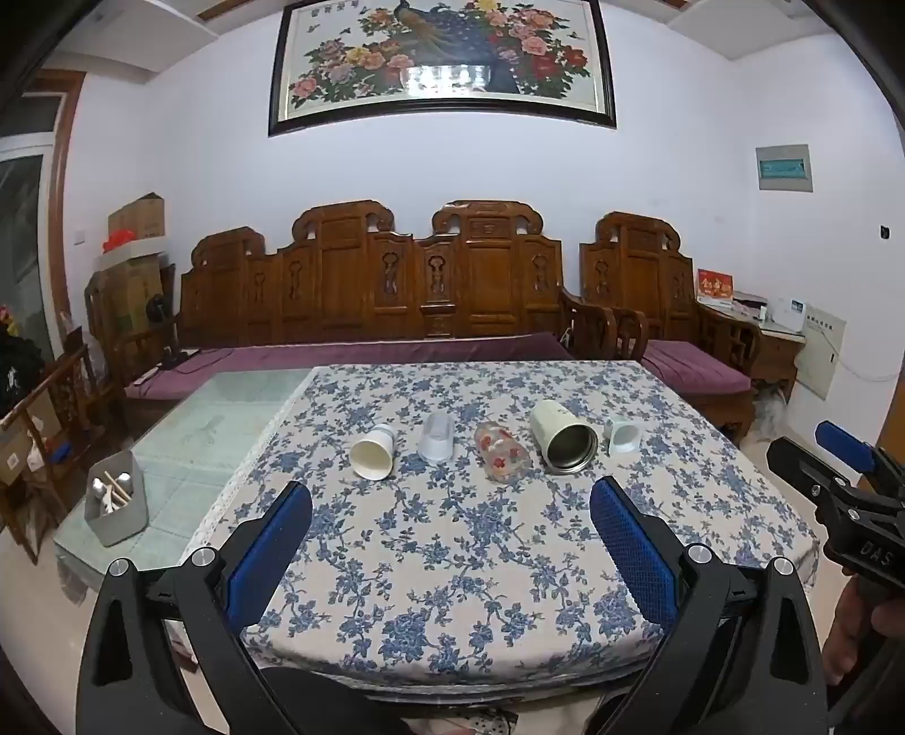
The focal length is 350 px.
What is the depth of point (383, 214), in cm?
149.2
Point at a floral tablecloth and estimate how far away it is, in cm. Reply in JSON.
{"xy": [453, 566], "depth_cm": 37.8}
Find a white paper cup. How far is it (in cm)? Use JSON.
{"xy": [374, 453], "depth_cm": 52.1}
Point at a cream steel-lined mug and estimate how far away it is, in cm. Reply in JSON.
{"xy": [563, 437], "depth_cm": 55.1}
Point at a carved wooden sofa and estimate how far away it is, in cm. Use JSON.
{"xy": [396, 283], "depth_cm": 157.1}
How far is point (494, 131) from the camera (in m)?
1.35
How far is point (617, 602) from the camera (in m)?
0.31
